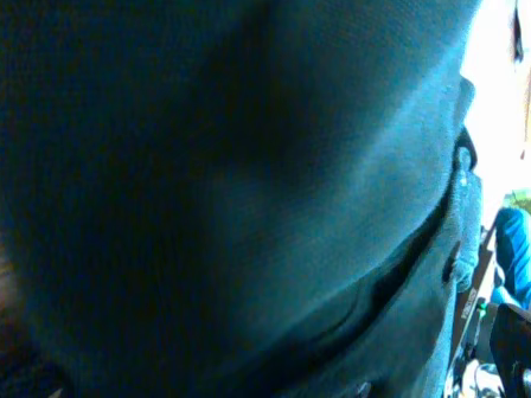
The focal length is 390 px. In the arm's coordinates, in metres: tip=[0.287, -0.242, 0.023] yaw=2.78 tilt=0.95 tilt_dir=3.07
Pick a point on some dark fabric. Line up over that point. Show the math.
Dark fabric: at (196, 123)
Where the gripper would land: (288, 314)
Error right in the picture ≈ -0.014 m
Error up in the picture ≈ 0.048 m
Picture right, in the arm's axes = (cos(yaw), sin(yaw)) = (cos(2.78), sin(2.78)) = (-0.935, 0.354)
Picture up, in the arm's axes = (-sin(yaw), cos(yaw)) = (-0.354, -0.935)
Move = error right × picture right + error up × picture up = -0.014 × (-0.935, 0.354) + 0.048 × (-0.354, -0.935) = (-0.004, -0.050) m
New position = tip + move = (0.287, -0.242) + (-0.004, -0.050) = (0.283, -0.292) m
Length of the move = √((-0.004)² + (-0.050)²) = 0.050 m
Lined up before moving (within 0.02 m)? 0.050 ≥ 0.02, so no
